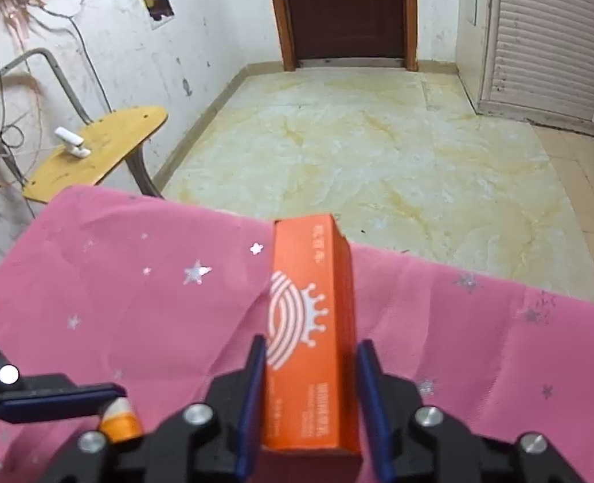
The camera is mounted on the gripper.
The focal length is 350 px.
<question>Guess how far pixel (251, 155) is from the lens. [cm]</question>
<answer>160.2</answer>
<question>Let me know whether pixel (86, 361) is farther from the camera than 22 centimetres.</question>
<answer>no</answer>
<question>Camera distance of pixel (487, 334)? [cm]</question>
<answer>12.2</answer>
<question>Pixel (122, 63) and pixel (172, 421): which of them is farther from the lens?</question>
<answer>pixel (122, 63)</answer>
<question>Need depth of pixel (415, 42) from the camera. [cm]</question>
<answer>193.2</answer>
<question>For this image, determine the depth of pixel (183, 131). [cm]</question>
<answer>168.0</answer>
